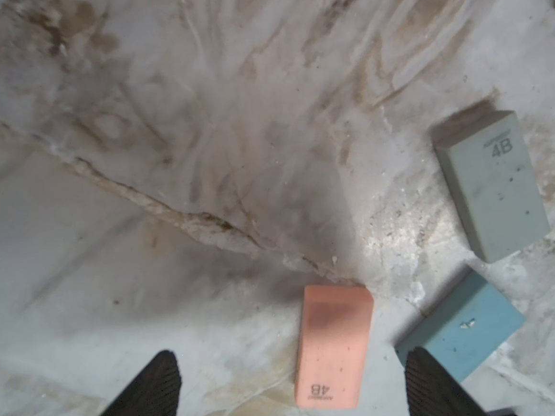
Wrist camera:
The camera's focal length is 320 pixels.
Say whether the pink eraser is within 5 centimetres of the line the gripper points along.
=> Yes
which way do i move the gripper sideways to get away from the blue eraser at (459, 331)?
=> Left
